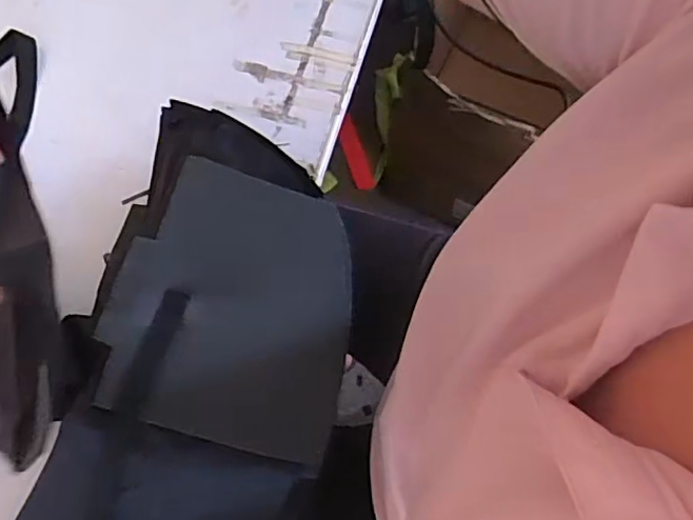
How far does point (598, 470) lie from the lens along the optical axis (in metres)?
0.199

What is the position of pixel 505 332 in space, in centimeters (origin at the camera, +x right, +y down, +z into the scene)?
(8.1, 3.7, 30.6)

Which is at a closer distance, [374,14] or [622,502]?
[622,502]

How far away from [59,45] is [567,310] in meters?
0.608

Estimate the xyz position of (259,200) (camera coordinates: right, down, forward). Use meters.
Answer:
(-0.075, -0.051, 0.517)

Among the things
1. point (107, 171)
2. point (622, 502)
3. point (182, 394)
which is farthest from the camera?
point (107, 171)

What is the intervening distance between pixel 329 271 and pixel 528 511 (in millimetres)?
292

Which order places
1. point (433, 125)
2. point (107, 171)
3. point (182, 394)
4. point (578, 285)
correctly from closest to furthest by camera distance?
1. point (578, 285)
2. point (182, 394)
3. point (107, 171)
4. point (433, 125)

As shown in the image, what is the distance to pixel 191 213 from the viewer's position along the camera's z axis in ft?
1.671

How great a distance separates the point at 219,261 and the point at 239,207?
4.9 cm

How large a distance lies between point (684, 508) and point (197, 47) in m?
0.609

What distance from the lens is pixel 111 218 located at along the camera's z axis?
0.583 m

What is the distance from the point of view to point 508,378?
0.301 metres

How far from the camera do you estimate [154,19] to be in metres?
0.652

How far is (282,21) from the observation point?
641 mm

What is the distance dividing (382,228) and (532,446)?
428 mm

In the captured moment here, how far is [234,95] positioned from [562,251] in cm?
44.5

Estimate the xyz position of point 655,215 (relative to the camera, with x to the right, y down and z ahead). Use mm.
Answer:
(102, -15, 198)

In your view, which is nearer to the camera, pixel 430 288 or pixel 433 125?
pixel 430 288

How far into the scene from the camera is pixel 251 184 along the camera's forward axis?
0.517m

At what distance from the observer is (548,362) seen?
0.907 feet

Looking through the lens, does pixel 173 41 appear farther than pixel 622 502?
Yes

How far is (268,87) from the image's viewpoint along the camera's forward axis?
0.621 metres
